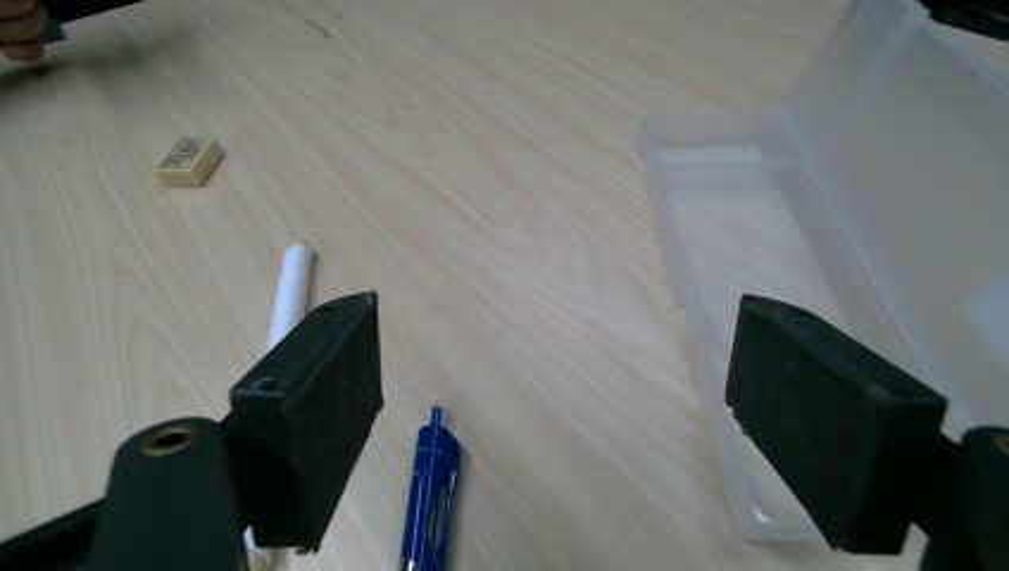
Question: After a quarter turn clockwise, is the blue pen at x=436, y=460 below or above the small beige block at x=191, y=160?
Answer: below

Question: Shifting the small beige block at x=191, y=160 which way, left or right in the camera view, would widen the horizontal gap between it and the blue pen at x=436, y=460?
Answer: left

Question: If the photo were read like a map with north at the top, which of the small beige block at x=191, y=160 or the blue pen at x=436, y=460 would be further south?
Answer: the blue pen

